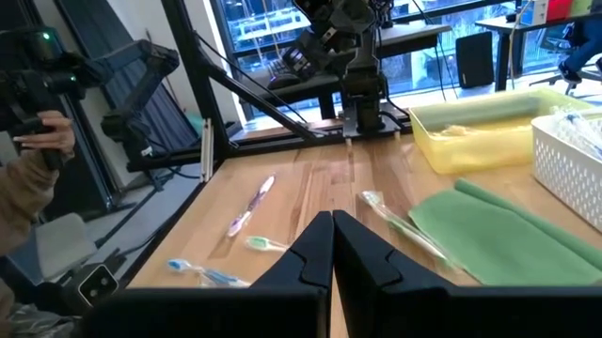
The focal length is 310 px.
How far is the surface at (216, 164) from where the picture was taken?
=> roughly 72.4 cm
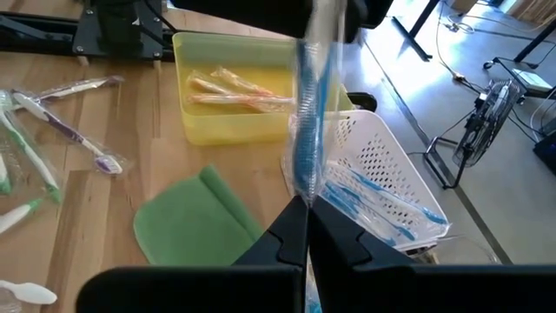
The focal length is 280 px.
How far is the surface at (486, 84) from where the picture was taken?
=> roughly 264.9 cm
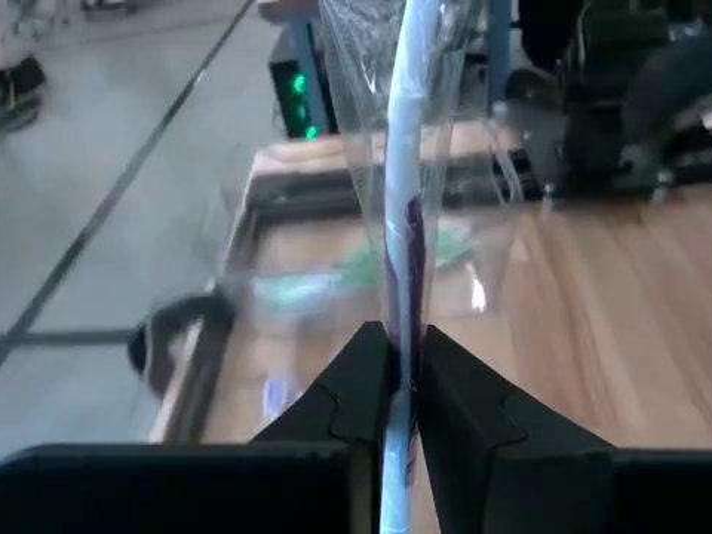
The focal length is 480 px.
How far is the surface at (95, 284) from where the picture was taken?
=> roughly 190.4 cm
